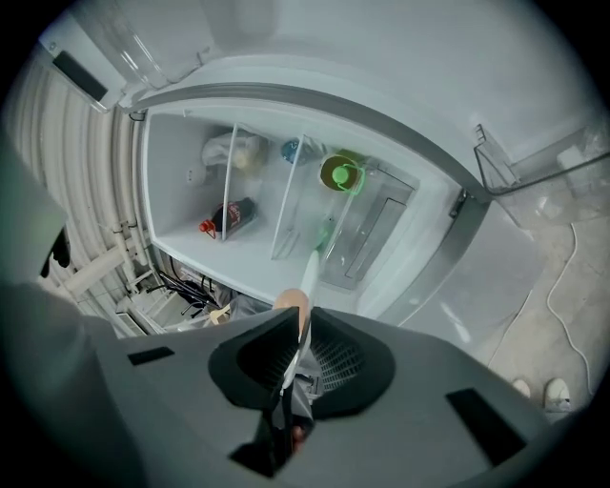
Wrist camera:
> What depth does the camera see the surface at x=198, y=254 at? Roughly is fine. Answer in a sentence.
Seen from the camera, the surface at x=198, y=254 lies at a depth of 41 centimeters.
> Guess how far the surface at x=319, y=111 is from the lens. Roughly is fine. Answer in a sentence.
Seen from the camera, the surface at x=319, y=111 lies at a depth of 15 centimeters.
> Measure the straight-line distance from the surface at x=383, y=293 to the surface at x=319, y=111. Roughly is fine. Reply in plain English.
Straight-line distance, the surface at x=383, y=293 to the surface at x=319, y=111: 37 centimeters.
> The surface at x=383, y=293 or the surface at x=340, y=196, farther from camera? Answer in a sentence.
Of the two, the surface at x=383, y=293 and the surface at x=340, y=196, the farther is the surface at x=340, y=196.
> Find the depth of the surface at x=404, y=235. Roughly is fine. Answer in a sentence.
The z-distance from the camera to the surface at x=404, y=235 is 30 centimeters.
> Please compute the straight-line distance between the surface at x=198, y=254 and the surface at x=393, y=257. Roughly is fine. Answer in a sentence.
Measured in 3D, the distance from the surface at x=198, y=254 to the surface at x=393, y=257 is 57 centimeters.
